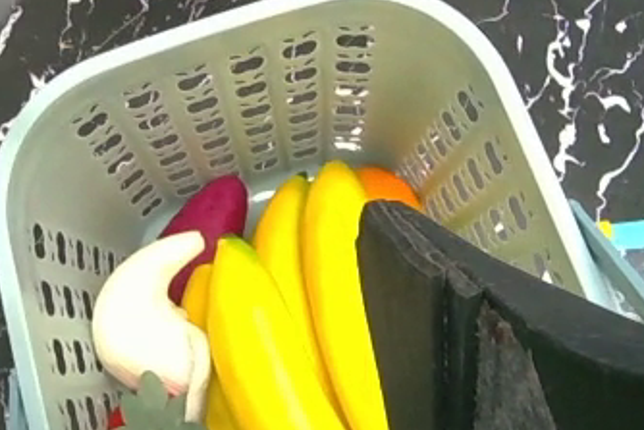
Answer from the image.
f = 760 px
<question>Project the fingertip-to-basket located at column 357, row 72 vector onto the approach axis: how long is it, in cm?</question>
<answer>14.3 cm from the fingertips.</answer>
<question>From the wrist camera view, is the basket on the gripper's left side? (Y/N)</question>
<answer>N</answer>
